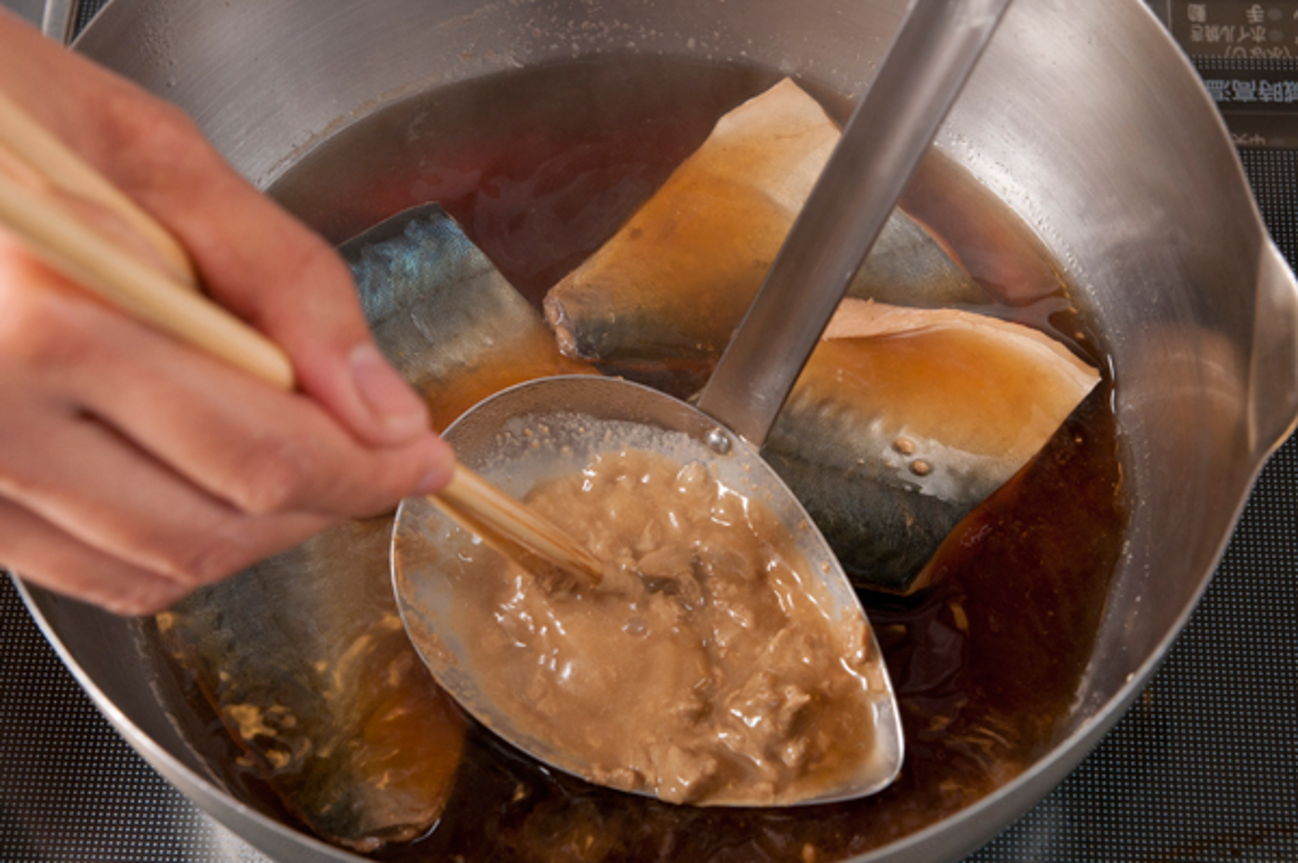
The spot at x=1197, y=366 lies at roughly 28 cm from the camera.
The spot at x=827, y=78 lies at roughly 35 cm from the camera.
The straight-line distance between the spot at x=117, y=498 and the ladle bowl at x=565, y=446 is 13 cm.
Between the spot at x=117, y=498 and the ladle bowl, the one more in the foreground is the spot at x=117, y=498.
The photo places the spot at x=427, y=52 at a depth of 34 cm.
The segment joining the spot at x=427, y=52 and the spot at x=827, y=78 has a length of 10 cm.
